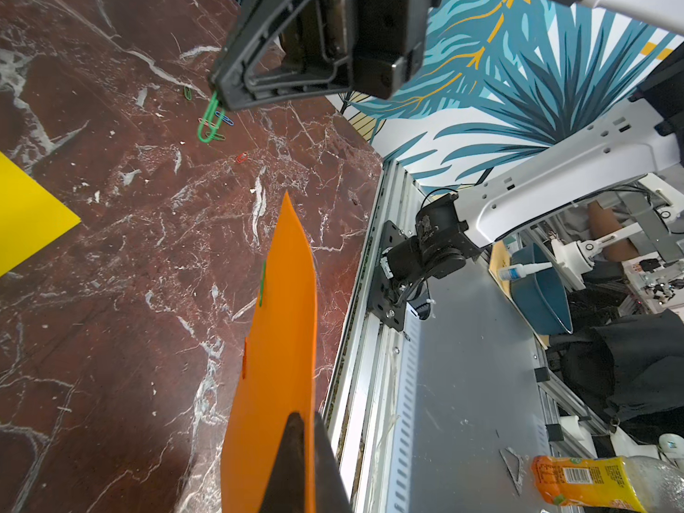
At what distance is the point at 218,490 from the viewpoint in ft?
0.820

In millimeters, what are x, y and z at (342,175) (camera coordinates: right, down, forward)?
(-3, -141, 575)

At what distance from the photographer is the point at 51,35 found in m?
0.289

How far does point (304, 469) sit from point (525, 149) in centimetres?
77.3

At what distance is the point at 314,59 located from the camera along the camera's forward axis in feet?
0.543

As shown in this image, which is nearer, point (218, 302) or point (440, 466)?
point (218, 302)

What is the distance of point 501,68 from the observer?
60.1 centimetres

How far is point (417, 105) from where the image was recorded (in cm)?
66.8

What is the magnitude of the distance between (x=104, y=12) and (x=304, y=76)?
1.262 feet

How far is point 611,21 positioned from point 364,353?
619 millimetres

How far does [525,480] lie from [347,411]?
1.279 feet

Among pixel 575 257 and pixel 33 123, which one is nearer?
pixel 33 123

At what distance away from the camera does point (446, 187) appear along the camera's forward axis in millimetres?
786

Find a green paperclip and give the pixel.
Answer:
(210, 125)

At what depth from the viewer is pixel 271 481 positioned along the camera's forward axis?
2.66 inches

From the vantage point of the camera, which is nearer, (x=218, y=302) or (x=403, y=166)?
(x=218, y=302)

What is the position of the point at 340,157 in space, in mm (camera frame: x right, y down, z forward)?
(-7, -178, 594)

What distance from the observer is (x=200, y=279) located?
12.11 inches

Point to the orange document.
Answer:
(283, 331)
